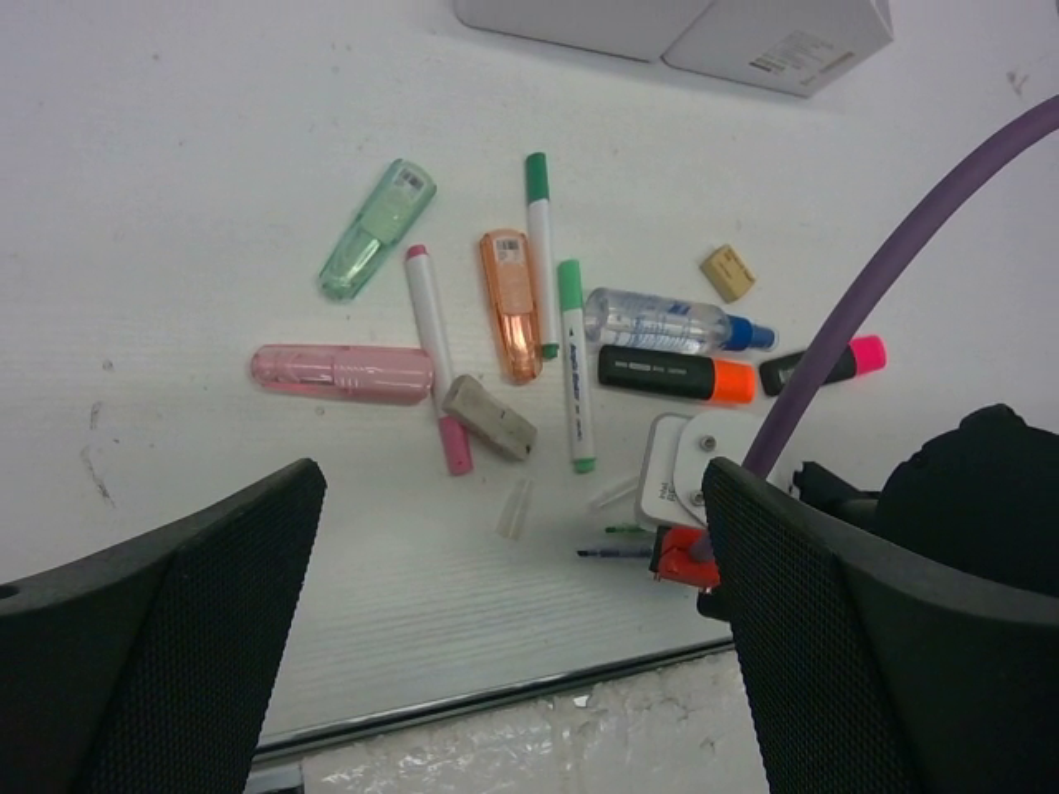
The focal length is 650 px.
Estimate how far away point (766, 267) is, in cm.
44.8
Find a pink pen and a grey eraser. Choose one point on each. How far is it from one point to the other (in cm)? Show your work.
Pink pen: pixel (417, 260), depth: about 33.9 cm
Grey eraser: pixel (475, 409), depth: about 32.6 cm
Gap across the image: about 8.4 cm
Depth gap = 33.9 - 32.6 = 1.3 cm
Straight-line distance = sqrt(gap across the image^2 + depth gap^2) = sqrt(8.4^2 + 1.3^2) = 8.5 cm
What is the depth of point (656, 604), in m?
0.374
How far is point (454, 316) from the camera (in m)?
0.352
